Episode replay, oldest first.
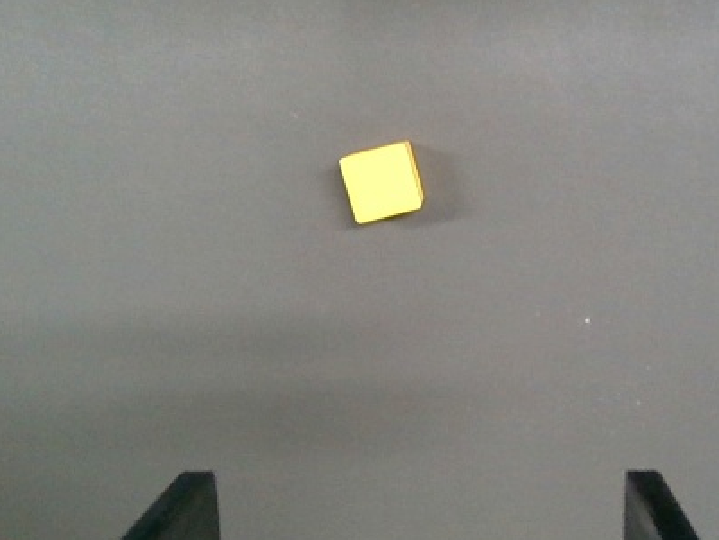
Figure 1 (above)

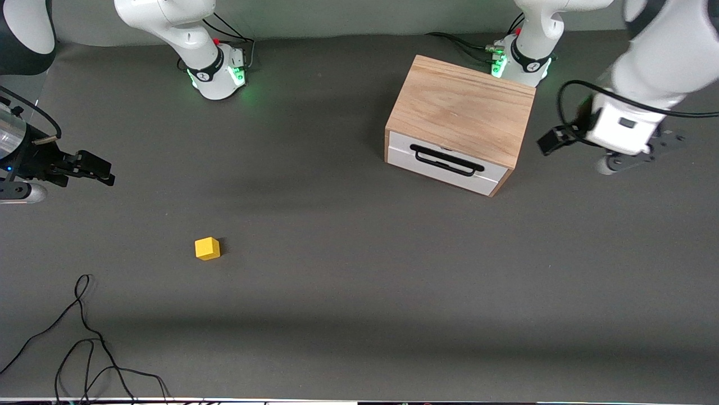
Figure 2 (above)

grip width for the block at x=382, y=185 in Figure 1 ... 58 mm
